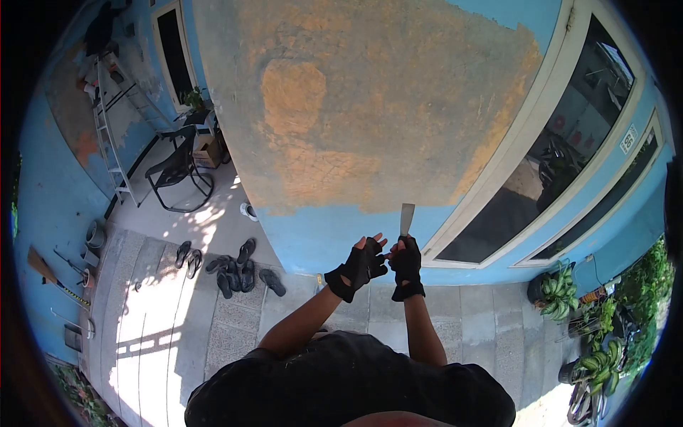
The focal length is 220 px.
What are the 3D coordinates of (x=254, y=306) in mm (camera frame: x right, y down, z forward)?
(-701, 720, 1442)

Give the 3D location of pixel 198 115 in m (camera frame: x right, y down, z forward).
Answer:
(-1.643, -1.059, 1.823)

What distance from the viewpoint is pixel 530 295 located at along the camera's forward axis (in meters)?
1.574

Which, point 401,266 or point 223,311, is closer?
point 401,266

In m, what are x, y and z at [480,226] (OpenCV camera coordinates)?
(1.341, 0.149, 1.924)

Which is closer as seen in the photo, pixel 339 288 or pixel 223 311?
pixel 339 288

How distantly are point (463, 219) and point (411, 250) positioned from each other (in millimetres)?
460

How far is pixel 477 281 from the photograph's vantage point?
1.531m

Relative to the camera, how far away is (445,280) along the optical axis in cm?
152.9

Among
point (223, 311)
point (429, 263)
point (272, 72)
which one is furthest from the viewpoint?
point (223, 311)

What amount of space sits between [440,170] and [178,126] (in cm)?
266.9

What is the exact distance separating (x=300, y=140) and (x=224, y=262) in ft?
4.775

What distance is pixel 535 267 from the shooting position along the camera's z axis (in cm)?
135.1

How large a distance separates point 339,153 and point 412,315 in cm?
48.8

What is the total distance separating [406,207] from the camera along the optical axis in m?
0.607

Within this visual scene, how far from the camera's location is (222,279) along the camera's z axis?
1483 mm

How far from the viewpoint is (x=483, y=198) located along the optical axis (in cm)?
72.0

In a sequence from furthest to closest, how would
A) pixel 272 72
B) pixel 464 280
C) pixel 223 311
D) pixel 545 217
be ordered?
pixel 464 280 > pixel 223 311 > pixel 545 217 > pixel 272 72

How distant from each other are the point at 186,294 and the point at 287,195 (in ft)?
4.820

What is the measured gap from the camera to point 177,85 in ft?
5.804

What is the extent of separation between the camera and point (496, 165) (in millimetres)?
575

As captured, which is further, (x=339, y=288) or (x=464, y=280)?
(x=464, y=280)

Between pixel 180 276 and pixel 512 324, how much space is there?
307.4 centimetres
